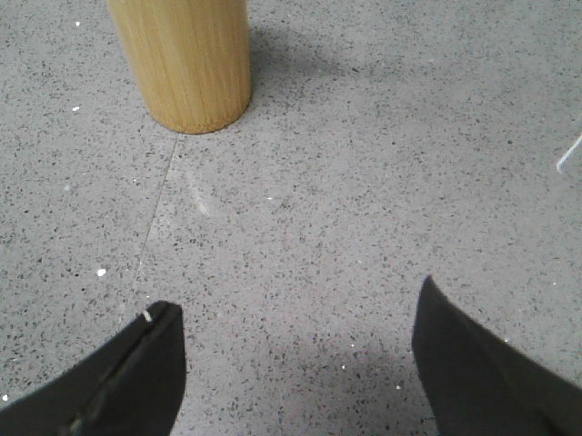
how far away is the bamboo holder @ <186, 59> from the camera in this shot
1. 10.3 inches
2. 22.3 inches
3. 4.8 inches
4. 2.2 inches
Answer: 1
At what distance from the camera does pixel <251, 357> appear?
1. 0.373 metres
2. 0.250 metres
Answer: 2
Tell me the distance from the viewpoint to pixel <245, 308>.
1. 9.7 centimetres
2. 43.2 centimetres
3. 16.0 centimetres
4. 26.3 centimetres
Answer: 4
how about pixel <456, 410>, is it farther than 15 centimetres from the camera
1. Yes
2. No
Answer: 2
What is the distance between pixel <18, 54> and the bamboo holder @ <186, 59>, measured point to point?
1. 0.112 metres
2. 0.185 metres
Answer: 2
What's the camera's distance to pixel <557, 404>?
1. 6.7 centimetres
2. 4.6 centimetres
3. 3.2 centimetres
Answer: 1
